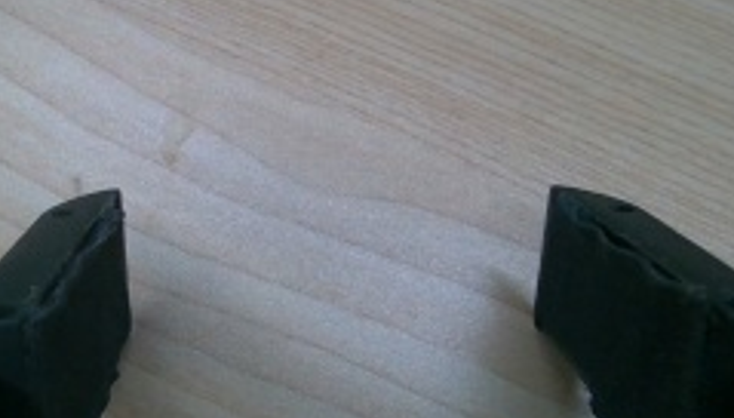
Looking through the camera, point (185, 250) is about 11cm away.
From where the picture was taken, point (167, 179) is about 12cm away.
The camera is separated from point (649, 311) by 8cm.
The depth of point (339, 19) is 14cm.
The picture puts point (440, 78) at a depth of 14cm.
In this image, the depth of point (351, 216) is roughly 12cm.
